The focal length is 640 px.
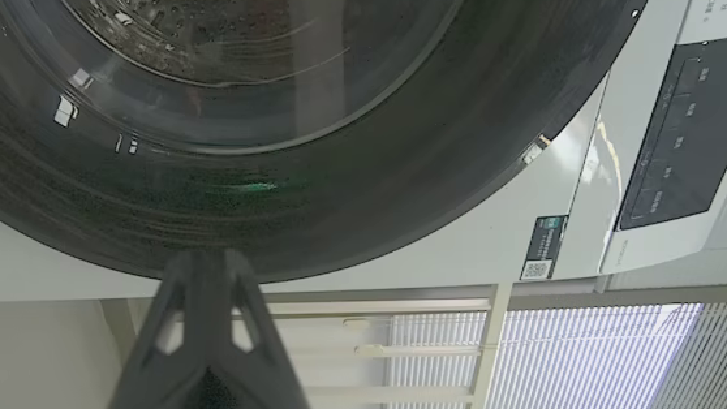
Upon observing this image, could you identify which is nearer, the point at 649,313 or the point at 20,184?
the point at 20,184

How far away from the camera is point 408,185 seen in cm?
42.7

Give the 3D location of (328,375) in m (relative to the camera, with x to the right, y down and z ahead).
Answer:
(-0.099, 0.472, 1.813)

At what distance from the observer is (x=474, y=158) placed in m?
0.421

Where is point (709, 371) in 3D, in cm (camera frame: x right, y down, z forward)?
(91.6, 45.0, 199.5)

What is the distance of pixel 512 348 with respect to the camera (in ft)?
6.008

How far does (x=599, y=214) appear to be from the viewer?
514 millimetres

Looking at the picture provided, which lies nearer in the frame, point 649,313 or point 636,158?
point 636,158

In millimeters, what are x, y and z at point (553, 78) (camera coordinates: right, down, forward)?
(106, -73, 395)

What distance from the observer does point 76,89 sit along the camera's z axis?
0.403m

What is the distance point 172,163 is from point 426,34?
18.3 centimetres

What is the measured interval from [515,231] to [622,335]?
1495mm

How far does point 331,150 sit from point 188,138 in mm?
99

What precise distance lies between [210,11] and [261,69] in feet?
0.173

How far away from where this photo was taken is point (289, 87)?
43.0cm

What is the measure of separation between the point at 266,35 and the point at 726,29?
277mm

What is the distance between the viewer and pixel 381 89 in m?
0.415

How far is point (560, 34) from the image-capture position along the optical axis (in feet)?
1.254

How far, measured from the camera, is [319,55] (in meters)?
0.422
